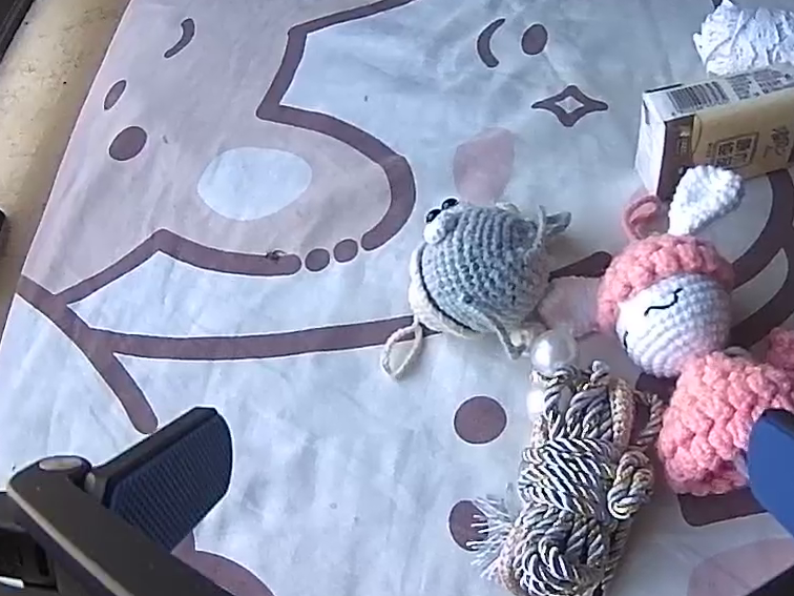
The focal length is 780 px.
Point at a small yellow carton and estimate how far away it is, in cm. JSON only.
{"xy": [723, 132], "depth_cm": 33.1}
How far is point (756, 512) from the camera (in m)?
0.283
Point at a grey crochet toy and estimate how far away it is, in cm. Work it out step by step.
Position in the image: (482, 270)
Opposite edges: (410, 280), (540, 305)
Span in the image = sqrt((540 - 410)**2 + (305 - 280)**2) = 132 px
Physical span ~ 5.3 cm
Distance from the camera = focal length * physical span / span in the image = 780 * 5.3 / 132 = 31.3 cm
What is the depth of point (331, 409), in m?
0.323
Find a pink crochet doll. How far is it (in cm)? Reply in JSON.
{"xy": [692, 319], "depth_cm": 28.1}
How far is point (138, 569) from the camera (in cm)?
6.9
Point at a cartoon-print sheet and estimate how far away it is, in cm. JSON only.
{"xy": [301, 54], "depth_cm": 44.2}
